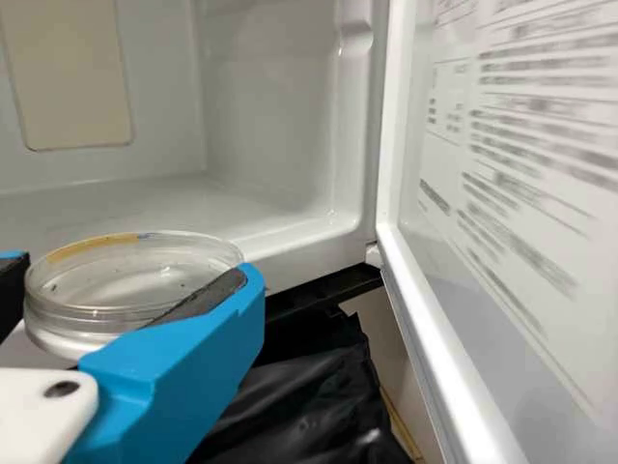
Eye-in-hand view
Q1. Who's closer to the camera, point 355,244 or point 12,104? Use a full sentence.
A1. When point 355,244 and point 12,104 are compared by distance to the camera, the closer is point 355,244.

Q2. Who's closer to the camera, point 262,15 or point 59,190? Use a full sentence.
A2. When point 262,15 and point 59,190 are compared by distance to the camera, the closer is point 262,15.

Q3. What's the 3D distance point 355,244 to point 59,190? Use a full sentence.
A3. Between point 355,244 and point 59,190, the distance is 12.5 inches.

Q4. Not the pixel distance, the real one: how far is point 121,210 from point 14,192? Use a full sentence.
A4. The segment joining point 121,210 and point 14,192 has a length of 4.8 inches.

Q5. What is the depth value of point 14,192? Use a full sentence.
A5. The distance from the camera to point 14,192 is 17.1 inches.

